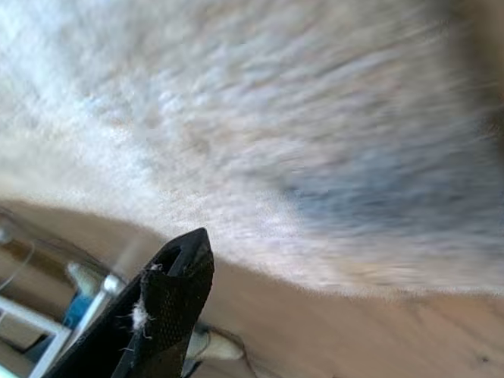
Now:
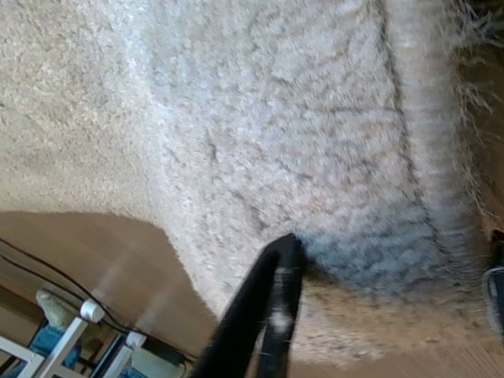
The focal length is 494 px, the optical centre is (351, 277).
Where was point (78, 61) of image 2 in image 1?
out of view
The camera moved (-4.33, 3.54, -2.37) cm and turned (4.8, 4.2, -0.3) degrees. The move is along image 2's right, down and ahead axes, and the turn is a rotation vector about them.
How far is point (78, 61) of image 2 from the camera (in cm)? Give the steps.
In image 1: out of view, so can't triangulate
Estimated depth ≈ 23.5 cm
